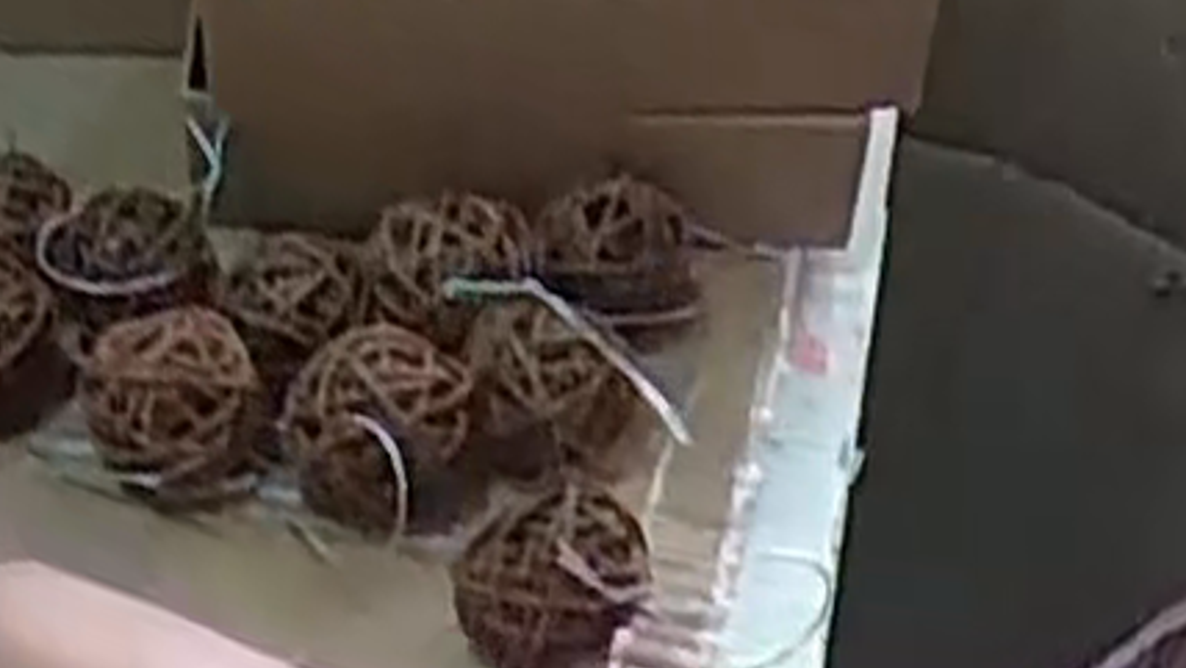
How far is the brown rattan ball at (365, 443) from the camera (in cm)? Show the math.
Endpoints: (376, 320), (376, 538)
True size ~ 4.7 cm
Size in pixels = 538 - 320 = 218 px
Focal length ~ 2180 px
Depth = focal length * true size / size in pixels = 2180 * 4.7 / 218 = 47.0 cm
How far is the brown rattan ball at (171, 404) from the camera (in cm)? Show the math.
Endpoints: (179, 305), (179, 504)
True size ~ 4.3 cm
Size in pixels = 504 - 305 = 199 px
Depth = focal length * true size / size in pixels = 2180 * 4.3 / 199 = 47.1 cm
